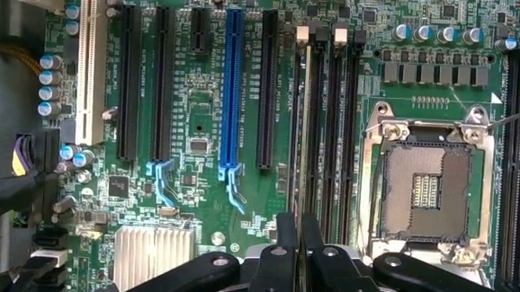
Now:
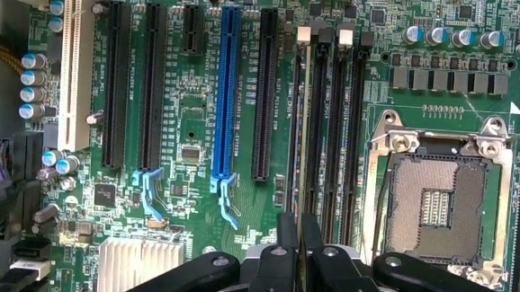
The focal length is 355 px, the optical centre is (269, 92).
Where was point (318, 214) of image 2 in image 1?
[318, 199]
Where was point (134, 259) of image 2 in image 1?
[148, 245]
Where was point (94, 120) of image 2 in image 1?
[108, 116]
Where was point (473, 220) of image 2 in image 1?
[460, 201]
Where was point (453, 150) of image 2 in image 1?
[441, 137]
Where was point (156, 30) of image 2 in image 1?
[165, 32]
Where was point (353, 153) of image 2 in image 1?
[349, 142]
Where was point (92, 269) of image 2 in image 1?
[107, 256]
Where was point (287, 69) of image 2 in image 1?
[287, 66]
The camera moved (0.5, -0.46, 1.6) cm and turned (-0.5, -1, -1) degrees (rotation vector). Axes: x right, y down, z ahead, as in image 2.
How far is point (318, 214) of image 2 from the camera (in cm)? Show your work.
In image 1: (318, 199)
Lens distortion: small
Without the rotation = (318, 199) rotated by (0.5, 1, 1) degrees = (322, 197)
Shift in y = 197 - 214 = -17 px
Pixels from centre = 197 - 92 = 105 px
Depth = (focal length * move down - pixels from centre * move ahead) / shift = (355 * (-0.46) - 105 * 1.6) / (-17) = (-163.3 - 168) / (-17) = -331.3 / (-17) = 19.5 cm
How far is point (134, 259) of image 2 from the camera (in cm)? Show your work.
In image 1: (148, 245)
Lens distortion: small
Without the rotation = (148, 245) rotated by (0.5, 1, 1) degrees = (153, 238)
Shift in y = 238 - 259 = -21 px
Pixels from centre = 238 - 92 = 146 px
Depth = (focal length * move down - pixels from centre * move ahead) / shift = (355 * (-0.46) - 146 * 1.6) / (-21) = (-163.3 - 233.6) / (-21) = -396.9 / (-21) = 18.9 cm
